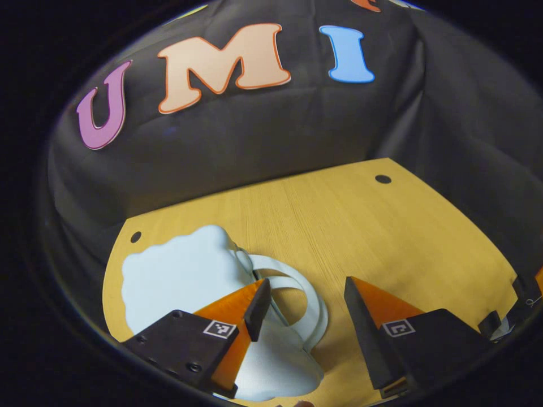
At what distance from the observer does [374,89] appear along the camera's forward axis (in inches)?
15.31

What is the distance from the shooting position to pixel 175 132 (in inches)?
15.88

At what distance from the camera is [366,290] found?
102 mm

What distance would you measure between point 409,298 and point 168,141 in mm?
674

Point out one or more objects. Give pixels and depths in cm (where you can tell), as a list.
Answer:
- pale suitcase [182,277]
- worktop [341,226]: 37.2 cm

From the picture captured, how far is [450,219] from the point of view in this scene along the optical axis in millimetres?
293

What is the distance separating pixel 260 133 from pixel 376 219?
0.388 metres

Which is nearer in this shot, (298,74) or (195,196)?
(298,74)

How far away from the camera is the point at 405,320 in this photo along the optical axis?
0.177 feet

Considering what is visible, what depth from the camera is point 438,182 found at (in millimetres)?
445

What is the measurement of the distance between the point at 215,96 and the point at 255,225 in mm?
379

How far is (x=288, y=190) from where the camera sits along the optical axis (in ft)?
1.705

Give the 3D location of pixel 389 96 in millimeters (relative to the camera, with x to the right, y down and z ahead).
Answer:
(360, -411, 397)

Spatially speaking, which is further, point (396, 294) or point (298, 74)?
point (298, 74)

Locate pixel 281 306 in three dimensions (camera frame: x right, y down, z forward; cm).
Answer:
(0.8, 19.2, 25.6)

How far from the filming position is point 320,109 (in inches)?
16.87

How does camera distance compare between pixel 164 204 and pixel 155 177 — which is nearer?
pixel 155 177

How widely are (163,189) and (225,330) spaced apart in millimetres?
577
